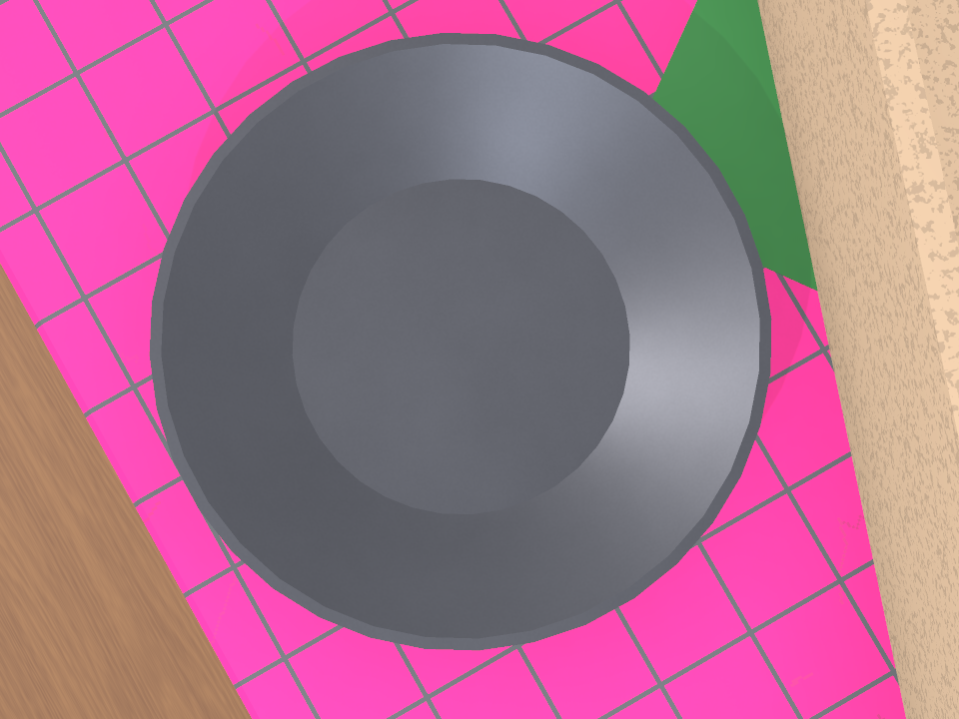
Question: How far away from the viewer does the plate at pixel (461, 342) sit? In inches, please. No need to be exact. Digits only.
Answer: 22

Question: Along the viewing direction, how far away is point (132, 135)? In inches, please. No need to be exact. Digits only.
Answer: 22

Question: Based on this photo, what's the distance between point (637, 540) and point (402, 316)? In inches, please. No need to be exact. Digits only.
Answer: 3

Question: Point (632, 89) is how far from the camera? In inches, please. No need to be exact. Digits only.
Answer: 21

